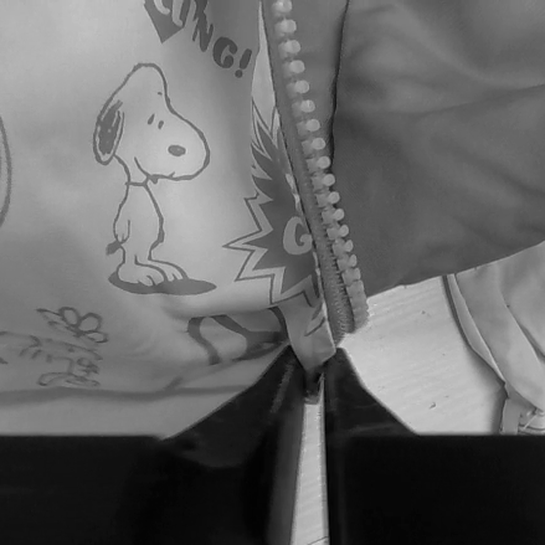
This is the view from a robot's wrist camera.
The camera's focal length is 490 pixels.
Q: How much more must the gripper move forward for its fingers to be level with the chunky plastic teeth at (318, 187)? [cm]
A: Approximately 1.2 cm.
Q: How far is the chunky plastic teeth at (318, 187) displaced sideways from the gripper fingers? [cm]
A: About 0.2 cm right, I think.
